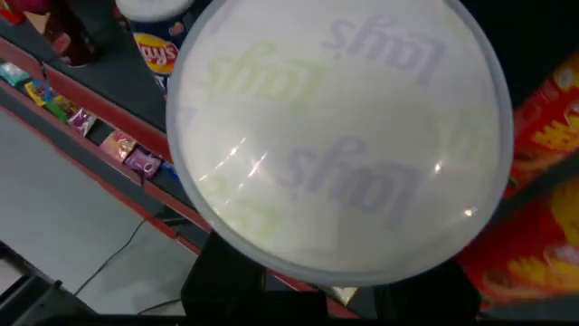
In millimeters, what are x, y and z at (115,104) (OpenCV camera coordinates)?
(-278, -95, 475)

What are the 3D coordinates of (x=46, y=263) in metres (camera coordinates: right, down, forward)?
(-0.992, 0.409, 1.214)

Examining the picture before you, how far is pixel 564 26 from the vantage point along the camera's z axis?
34.4 centimetres

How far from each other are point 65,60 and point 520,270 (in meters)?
0.694

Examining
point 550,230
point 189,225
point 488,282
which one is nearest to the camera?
point 550,230

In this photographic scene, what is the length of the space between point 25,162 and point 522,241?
1.787m

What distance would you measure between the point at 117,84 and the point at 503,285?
589 millimetres

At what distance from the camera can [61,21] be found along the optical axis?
0.467 metres

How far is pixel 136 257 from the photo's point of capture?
4.057ft

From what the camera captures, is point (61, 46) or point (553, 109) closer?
point (553, 109)

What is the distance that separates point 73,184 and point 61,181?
0.177 ft

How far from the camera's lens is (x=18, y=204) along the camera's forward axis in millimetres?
1299

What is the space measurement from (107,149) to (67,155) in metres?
0.620

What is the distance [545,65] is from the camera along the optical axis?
0.377 metres

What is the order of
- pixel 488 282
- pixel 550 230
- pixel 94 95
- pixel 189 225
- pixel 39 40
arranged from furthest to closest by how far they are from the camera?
pixel 189 225, pixel 39 40, pixel 94 95, pixel 488 282, pixel 550 230

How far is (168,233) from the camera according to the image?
122.9 cm

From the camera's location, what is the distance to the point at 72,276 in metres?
1.199

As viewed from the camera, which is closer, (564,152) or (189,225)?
(564,152)

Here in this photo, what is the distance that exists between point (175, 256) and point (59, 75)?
88.4 centimetres

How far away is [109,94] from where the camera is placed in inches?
19.20

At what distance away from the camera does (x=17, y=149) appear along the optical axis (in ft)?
4.485

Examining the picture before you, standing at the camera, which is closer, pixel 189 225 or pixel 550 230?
pixel 550 230

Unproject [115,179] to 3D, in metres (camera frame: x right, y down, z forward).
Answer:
(-0.775, 0.073, 1.327)
